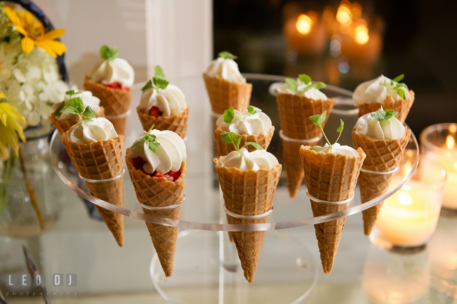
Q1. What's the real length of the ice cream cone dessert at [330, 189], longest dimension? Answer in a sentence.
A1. It comes to about 100 millimeters.

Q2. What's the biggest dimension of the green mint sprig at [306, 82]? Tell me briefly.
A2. Somewhere around 32 millimeters.

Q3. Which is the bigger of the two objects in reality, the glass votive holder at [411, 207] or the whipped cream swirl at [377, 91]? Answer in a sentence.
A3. I'd go with the glass votive holder.

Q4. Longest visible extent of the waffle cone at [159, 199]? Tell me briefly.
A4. 87 millimeters or so.

